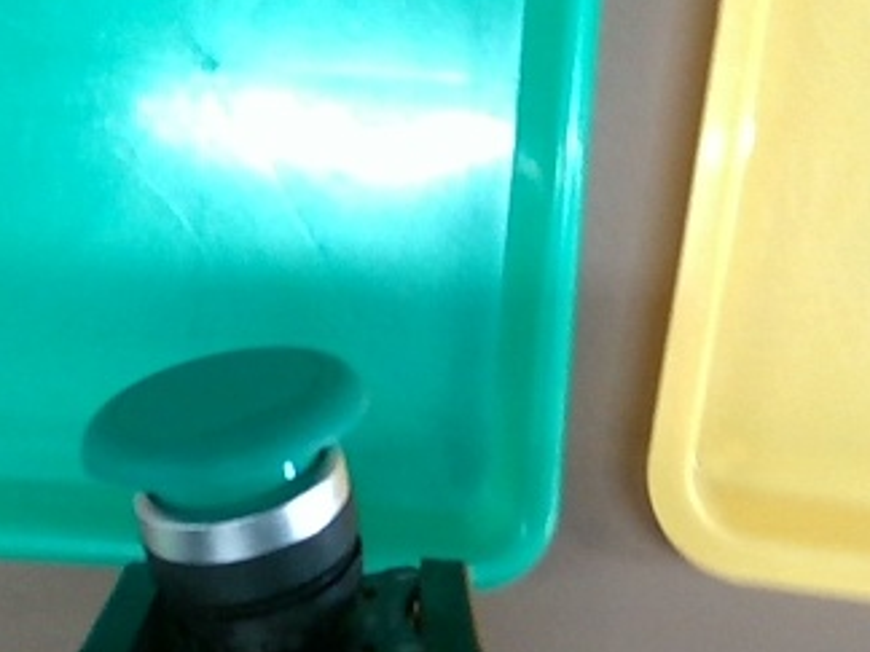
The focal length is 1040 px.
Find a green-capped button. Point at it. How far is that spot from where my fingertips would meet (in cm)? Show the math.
Where the fingertips would meet: pixel (301, 626), depth ≈ 16.4 cm
Green-capped button: pixel (221, 430), depth ≈ 13.9 cm
Forward = object depth − fingertip depth = 13.9 − 16.4 = -2.5 cm
Right of the fingertips ≈ -0.9 cm
Down from the fingertips ≈ -3.5 cm
Straight-line distance = √(forward² + right² + down²) = √((-2.5)² + (-0.9)² + (-3.5)²) = 4.4 cm
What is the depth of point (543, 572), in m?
0.365
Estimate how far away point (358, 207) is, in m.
0.357
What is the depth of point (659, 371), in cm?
36.1
